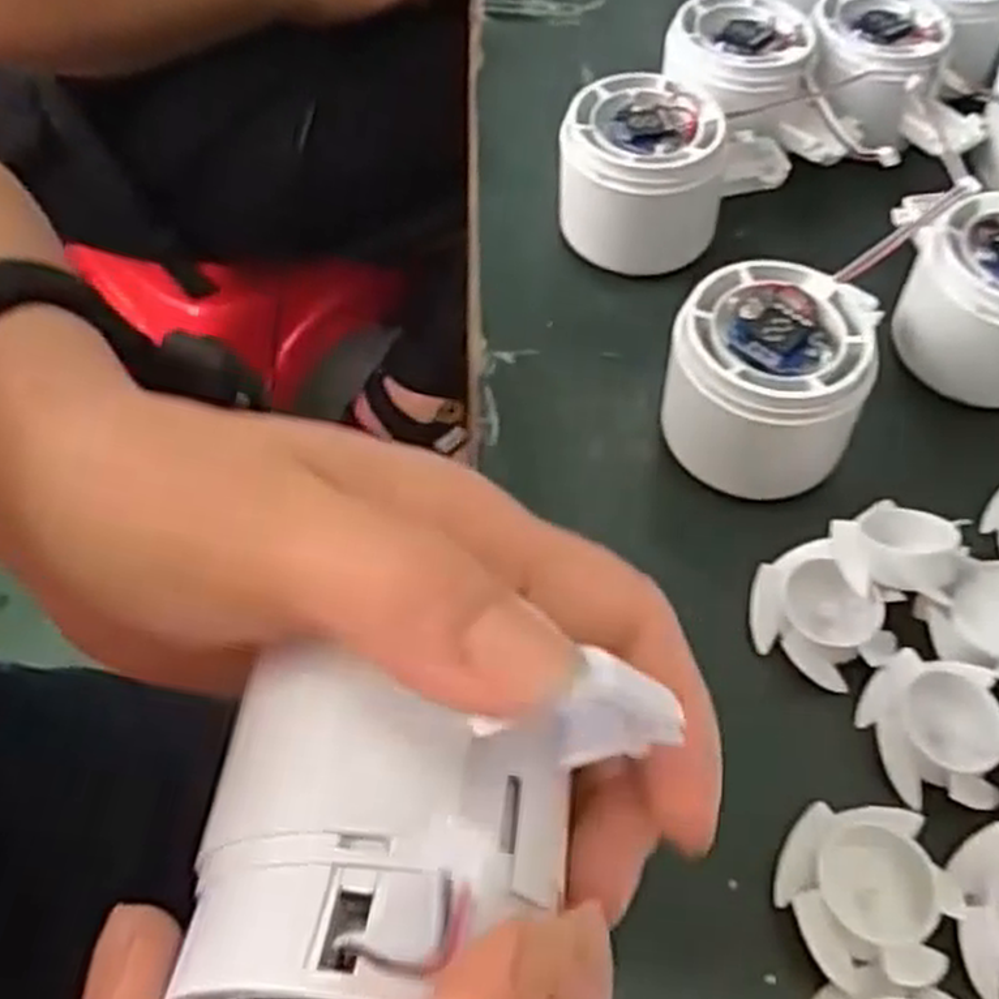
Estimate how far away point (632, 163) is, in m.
0.34
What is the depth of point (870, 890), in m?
0.23
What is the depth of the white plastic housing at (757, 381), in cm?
30.9
